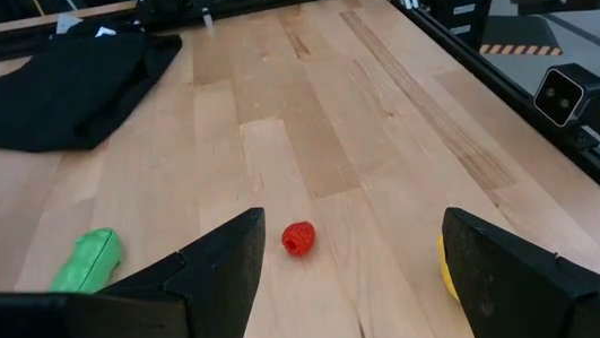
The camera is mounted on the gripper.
I'd like the distance from the camera to the spot at 141,138. (Unit: cm) -> 40.5
I'd like the distance from the camera to the spot at 477,210. (Unit: cm) -> 28.5
I'd like the distance from the camera to the spot at 7,276. (Unit: cm) -> 29.7
I'd like the distance from the camera to the spot at 72,66. (Unit: cm) -> 50.2
I'd like the distance from the camera to the spot at 70,63. (Unit: cm) -> 50.7
I'd like the distance from the camera to the spot at 405,336. (Unit: cm) -> 22.6
Can you tell how far the spot at 504,308 is from the camera in cm? -> 7.4
